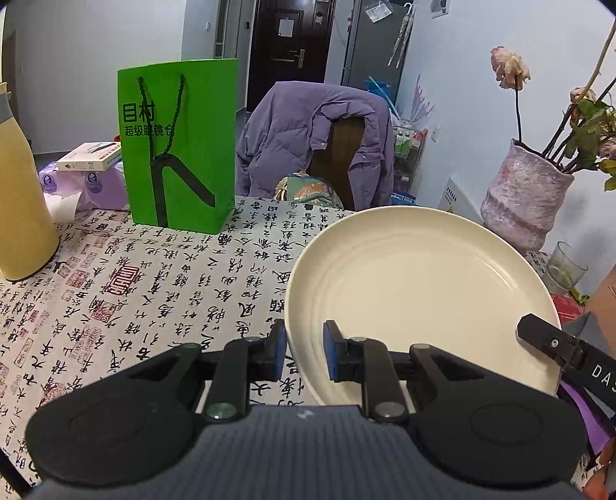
Depth reading at the surface at <510, 72>, in centimeters?
approximately 27.7 centimetres
Check which of the surface at <527, 347> and the surface at <109, 118> is farther from the camera.
the surface at <109, 118>
Quick one: depth of the surface at <457, 72>, in centimeters?
approximately 124.7 centimetres
